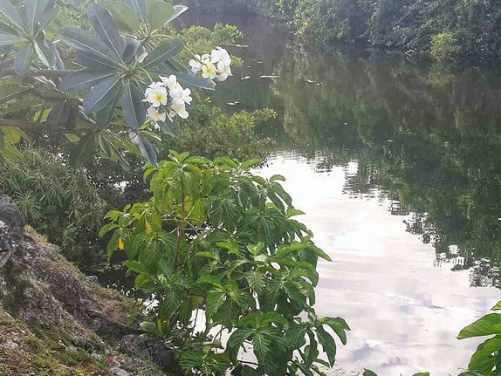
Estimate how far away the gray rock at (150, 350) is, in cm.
508.2
